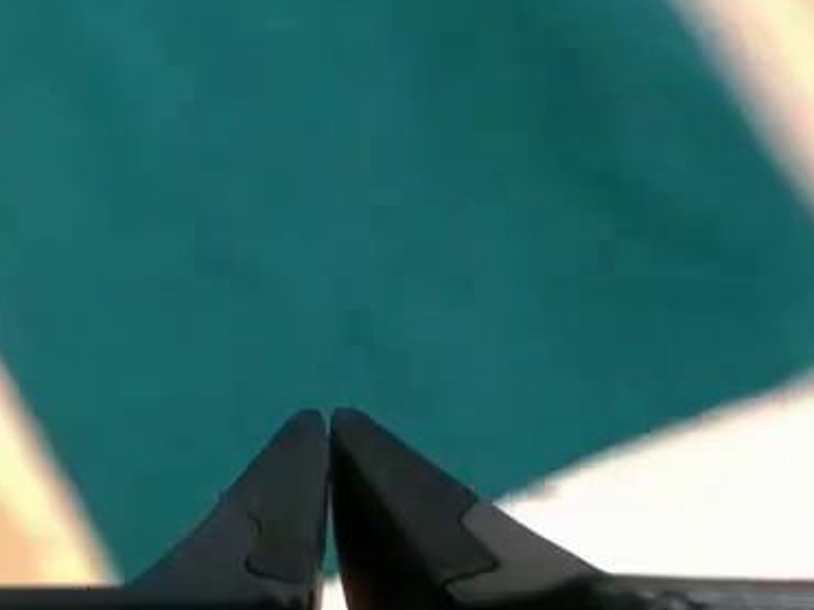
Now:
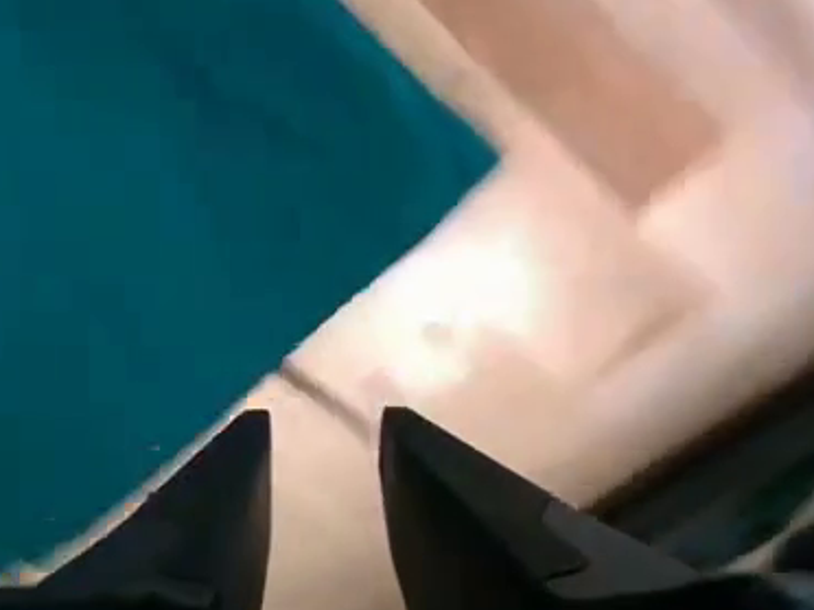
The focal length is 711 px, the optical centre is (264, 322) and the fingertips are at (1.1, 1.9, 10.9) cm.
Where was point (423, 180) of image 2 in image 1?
out of view
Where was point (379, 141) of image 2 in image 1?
[777, 261]
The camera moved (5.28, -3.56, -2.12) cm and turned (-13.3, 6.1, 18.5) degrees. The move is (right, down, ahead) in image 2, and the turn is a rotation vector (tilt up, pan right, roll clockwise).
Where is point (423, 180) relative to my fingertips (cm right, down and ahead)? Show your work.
Same point in image 1: out of view, so can't triangulate
Estimated depth ≈ 18.6 cm
Right of the camera = (x - centre x) × depth / focal length = (423 - 264) × 18.6 / 711 = 4.2 cm
Down from the camera = (y - centre y) × depth / focal length = (180 - 322) × 18.6 / 711 = -3.7 cm
From the fingertips = (right, down, depth) - fingertips = (4.2, -3.7, 18.6) - (1.1, 1.9, 10.9) = (3.1, -5.6, 7.7) cm
If I closed now, would that point be between the fingertips? no
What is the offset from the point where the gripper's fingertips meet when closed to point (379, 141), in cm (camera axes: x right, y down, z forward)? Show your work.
Same point in image 1: (777, 261)
Lens distortion: small
Corrected for the turn = (777, 261) rotated by (13.3, -6.1, -18.5) degrees = (631, -52)
Disparity in x = 631 - 379 = 252 px
Pixels from centre = 631 - 264 = 367 px
Depth = (focal length × move right - pixels from centre × move ahead) / disparity = (711 × 5.28 - 367 × (-2.12)) / 252 = (3754.08 - (-778.04)) / 252 = 4532.12 / 252 = 18.0 cm
Right of the camera = (x - centre x) × depth / focal length = (379 - 264) × 18.0 / 711 = 2.9 cm
Down from the camera = (y - centre y) × depth / focal length = (141 - 322) × 18.0 / 711 = -4.6 cm
From the fingertips = (right, down, depth) - fingertips = (2.9, -4.6, 18.0) - (1.1, 1.9, 10.9) = (1.8, -6.5, 7.1) cm
If I closed now, would that point be between the fingertips? no
